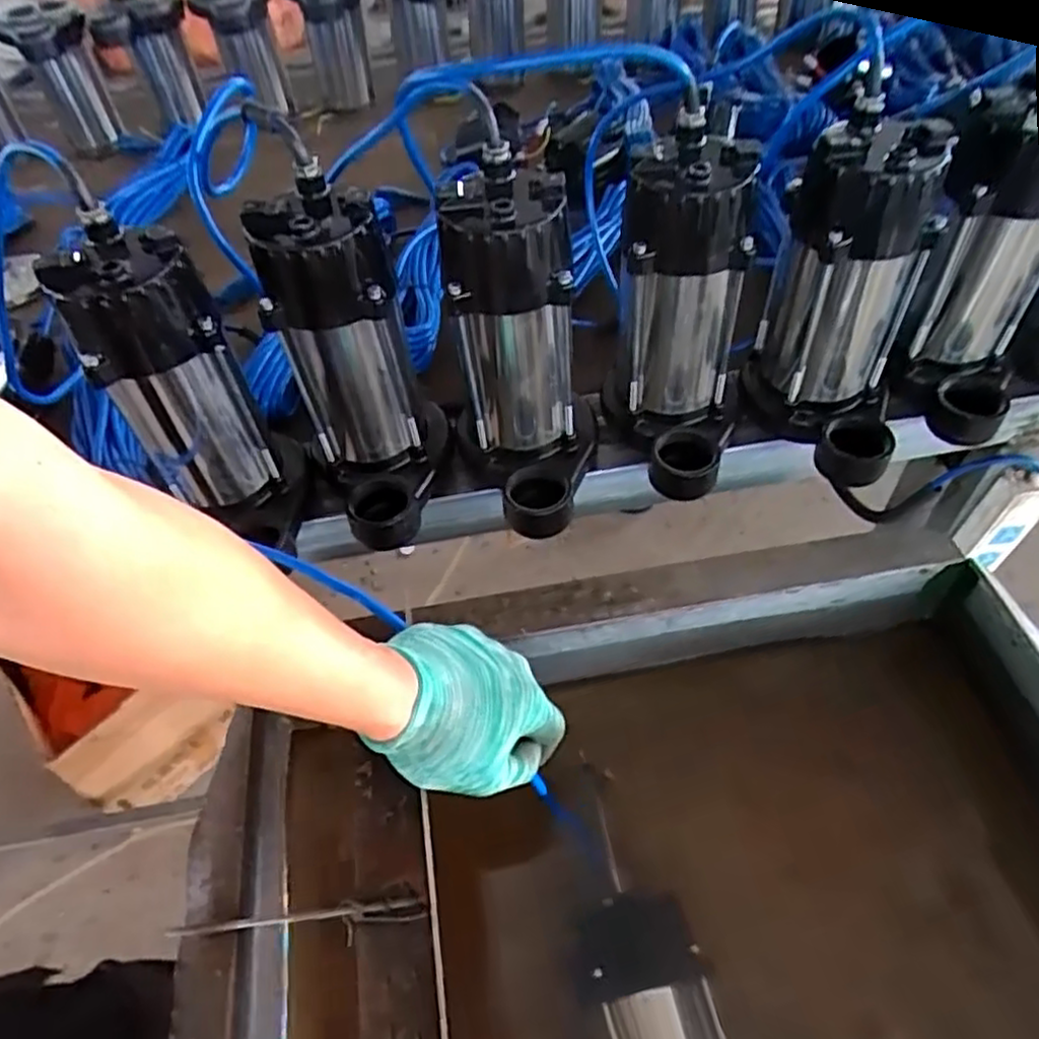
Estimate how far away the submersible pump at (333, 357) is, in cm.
54.6
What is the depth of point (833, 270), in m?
0.50
